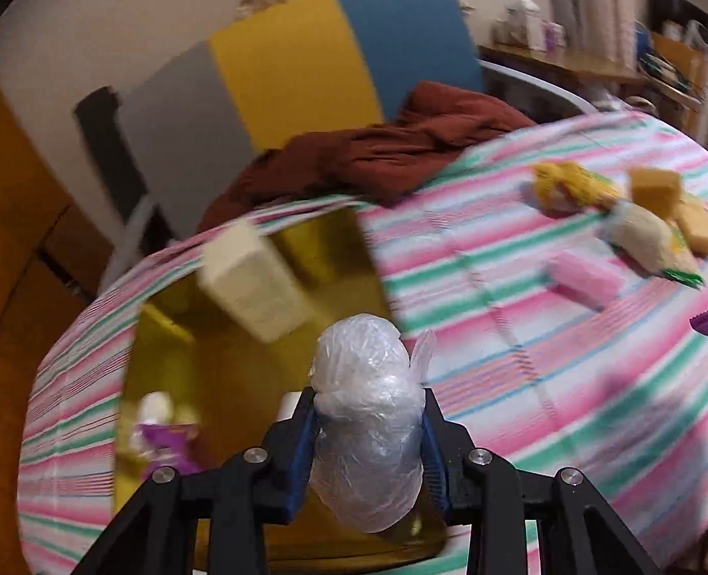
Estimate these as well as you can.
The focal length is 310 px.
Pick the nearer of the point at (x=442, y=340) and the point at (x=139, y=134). the point at (x=442, y=340)
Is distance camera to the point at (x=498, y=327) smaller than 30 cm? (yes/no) yes
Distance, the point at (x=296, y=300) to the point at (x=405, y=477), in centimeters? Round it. 19 cm
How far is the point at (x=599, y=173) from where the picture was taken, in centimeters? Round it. 31 cm
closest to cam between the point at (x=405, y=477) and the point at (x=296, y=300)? the point at (x=405, y=477)
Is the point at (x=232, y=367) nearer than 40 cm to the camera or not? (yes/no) yes
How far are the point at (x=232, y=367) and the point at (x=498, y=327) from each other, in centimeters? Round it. 24 cm
